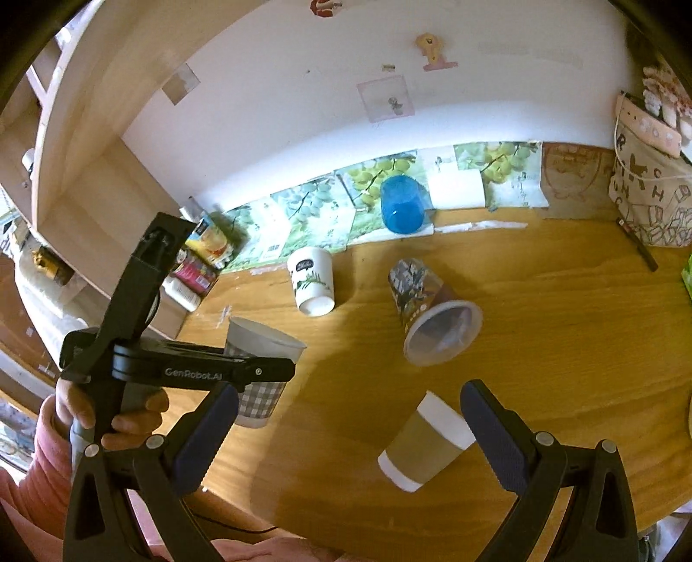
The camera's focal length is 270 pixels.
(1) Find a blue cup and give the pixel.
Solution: (402, 205)
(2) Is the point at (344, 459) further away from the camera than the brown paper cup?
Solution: yes
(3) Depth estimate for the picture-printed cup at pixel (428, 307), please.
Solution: 24 cm
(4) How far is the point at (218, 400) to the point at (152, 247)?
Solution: 10 cm
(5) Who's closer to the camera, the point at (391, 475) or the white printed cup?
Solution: the point at (391, 475)
